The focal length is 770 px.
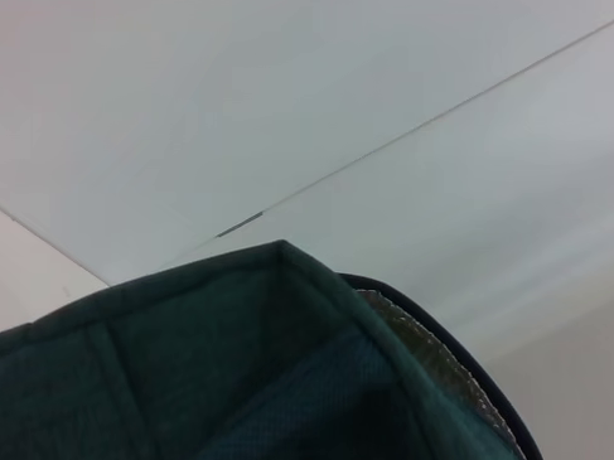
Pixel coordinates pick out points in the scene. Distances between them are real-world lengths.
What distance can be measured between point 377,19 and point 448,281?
518mm

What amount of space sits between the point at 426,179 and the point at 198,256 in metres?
0.218

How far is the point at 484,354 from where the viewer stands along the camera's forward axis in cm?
138.3

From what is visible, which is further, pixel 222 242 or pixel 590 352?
pixel 590 352

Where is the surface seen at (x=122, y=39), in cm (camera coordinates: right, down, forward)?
(-10.0, -10.3, 42.2)

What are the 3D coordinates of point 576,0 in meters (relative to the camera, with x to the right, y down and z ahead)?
(0.193, -0.164, 0.563)

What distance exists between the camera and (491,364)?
149.1 centimetres

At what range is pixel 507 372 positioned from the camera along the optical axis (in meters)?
1.492

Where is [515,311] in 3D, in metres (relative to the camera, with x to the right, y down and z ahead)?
(0.325, 0.129, 1.202)

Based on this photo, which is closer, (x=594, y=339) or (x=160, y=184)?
(x=160, y=184)

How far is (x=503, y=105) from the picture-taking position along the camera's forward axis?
647 millimetres

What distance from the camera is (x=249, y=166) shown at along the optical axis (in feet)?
1.876

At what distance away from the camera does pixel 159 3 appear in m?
0.410

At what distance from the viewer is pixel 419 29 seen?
20.31 inches

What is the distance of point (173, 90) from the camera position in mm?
471

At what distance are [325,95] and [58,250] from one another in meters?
0.234

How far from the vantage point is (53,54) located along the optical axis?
16.21 inches

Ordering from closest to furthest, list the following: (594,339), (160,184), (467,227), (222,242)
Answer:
(160,184)
(222,242)
(467,227)
(594,339)

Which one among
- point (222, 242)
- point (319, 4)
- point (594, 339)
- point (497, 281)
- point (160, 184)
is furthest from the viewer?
point (594, 339)

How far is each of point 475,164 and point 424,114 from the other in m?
0.131

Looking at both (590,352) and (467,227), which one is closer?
(467,227)

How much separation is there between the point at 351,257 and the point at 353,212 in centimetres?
9.2
